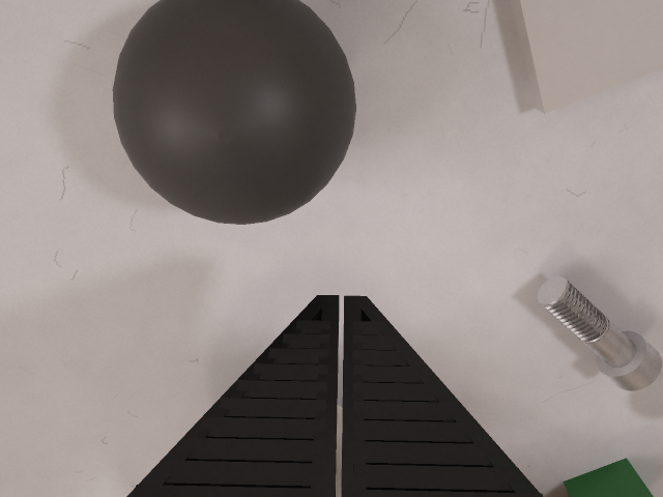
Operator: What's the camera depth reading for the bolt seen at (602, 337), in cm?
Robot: 19.0
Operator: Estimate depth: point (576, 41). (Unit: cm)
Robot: 15.6
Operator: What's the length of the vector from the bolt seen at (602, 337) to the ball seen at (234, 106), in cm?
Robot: 14.7
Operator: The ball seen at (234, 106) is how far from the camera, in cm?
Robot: 11.1
